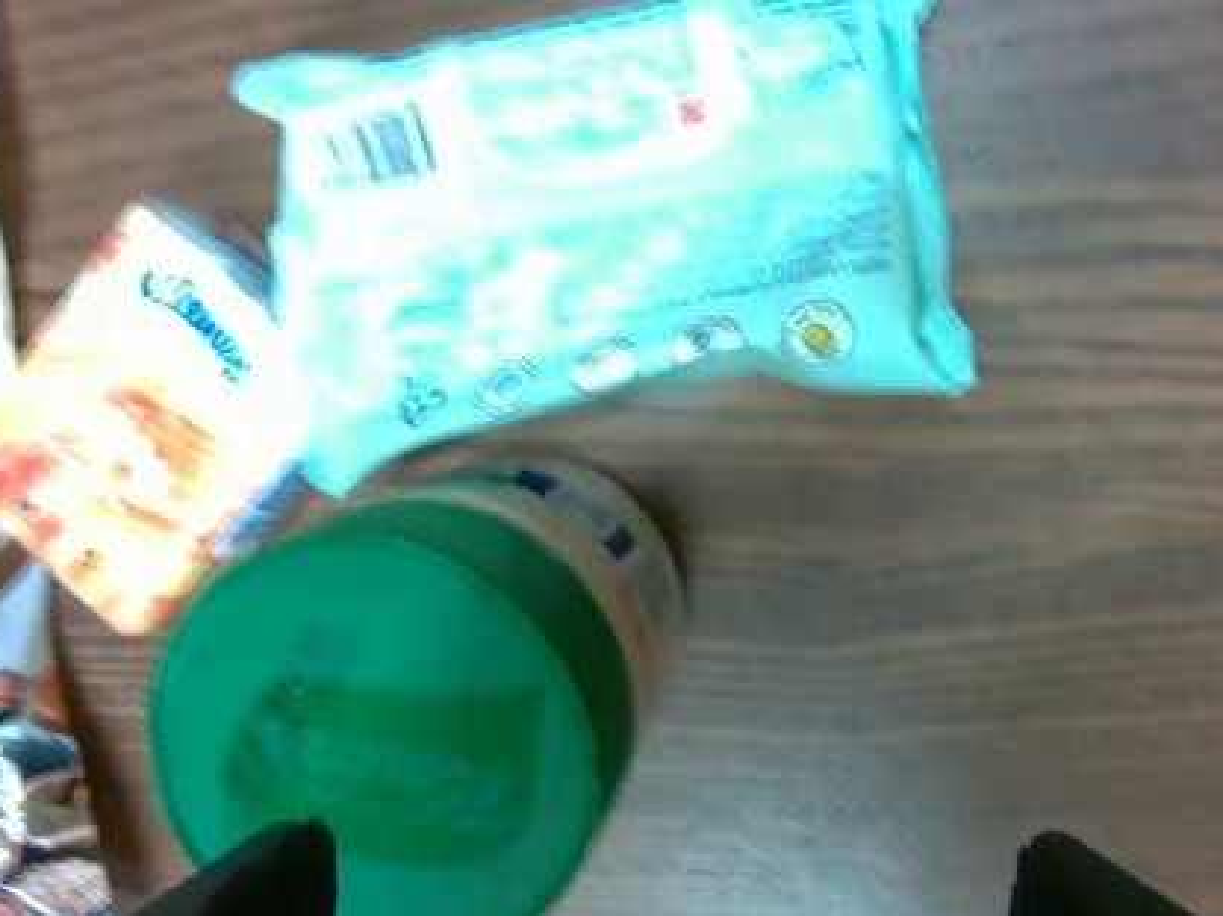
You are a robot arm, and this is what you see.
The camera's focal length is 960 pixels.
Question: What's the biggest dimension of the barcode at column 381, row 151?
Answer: 1.8 cm

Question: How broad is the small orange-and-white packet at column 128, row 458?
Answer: 5.7 cm

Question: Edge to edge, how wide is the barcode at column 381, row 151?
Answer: 1.2 cm

